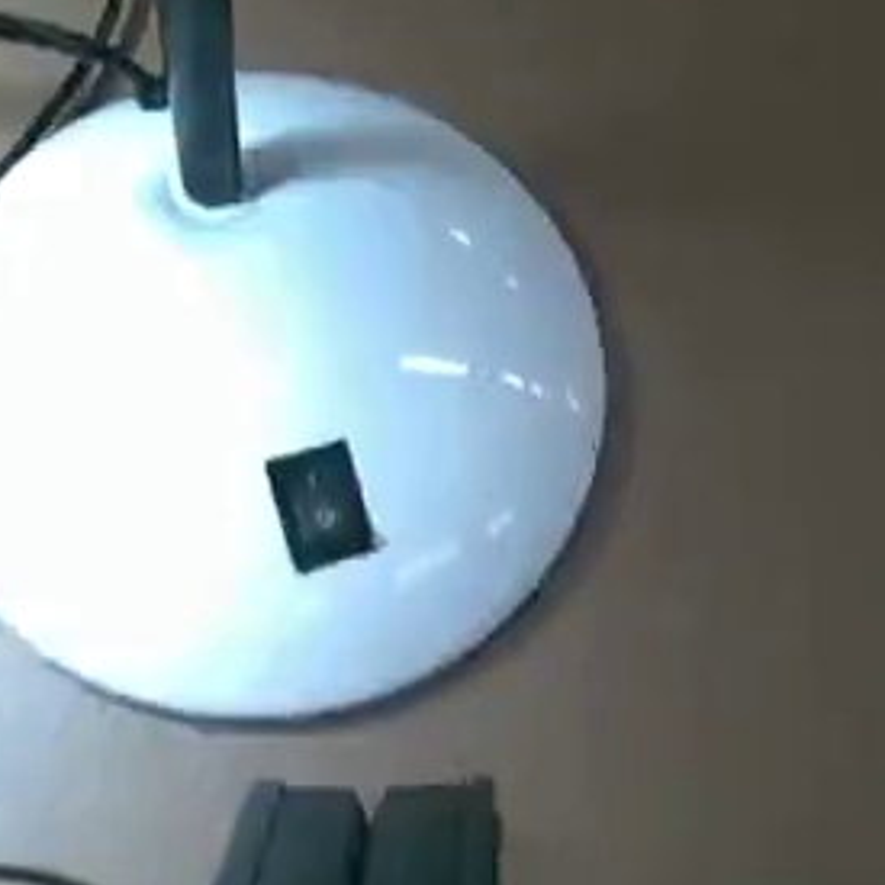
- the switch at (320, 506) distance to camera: 241 mm
